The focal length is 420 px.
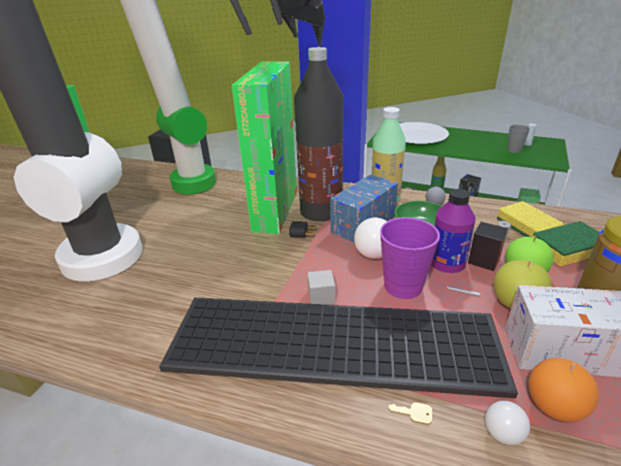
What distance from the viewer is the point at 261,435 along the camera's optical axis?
18.36 inches

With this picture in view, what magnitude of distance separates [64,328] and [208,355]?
24.0 cm

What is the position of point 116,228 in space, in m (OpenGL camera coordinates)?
(-0.336, 0.008, -0.731)

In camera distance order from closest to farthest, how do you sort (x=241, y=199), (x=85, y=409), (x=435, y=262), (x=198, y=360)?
(x=198, y=360)
(x=435, y=262)
(x=241, y=199)
(x=85, y=409)

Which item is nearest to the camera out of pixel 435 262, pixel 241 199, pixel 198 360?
pixel 198 360

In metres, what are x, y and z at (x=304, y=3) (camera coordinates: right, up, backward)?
(-0.014, 0.498, -0.912)

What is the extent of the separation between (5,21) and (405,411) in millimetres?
673

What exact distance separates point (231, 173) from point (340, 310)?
0.565 meters

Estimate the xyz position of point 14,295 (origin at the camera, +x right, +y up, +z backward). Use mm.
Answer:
(-479, -101, -680)

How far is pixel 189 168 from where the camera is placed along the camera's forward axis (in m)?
0.939

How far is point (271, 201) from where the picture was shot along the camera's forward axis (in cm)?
76.7

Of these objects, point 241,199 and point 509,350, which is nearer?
point 509,350

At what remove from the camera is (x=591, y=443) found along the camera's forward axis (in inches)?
17.55

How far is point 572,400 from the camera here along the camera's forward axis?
0.433 metres

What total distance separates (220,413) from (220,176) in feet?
2.144

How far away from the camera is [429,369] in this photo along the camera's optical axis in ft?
1.672

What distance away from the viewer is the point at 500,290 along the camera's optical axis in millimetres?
594

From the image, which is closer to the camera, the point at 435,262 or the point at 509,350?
the point at 509,350

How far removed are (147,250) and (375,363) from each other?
0.473 m

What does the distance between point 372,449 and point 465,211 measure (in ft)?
1.200

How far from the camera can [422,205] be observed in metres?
0.831

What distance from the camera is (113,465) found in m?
1.251
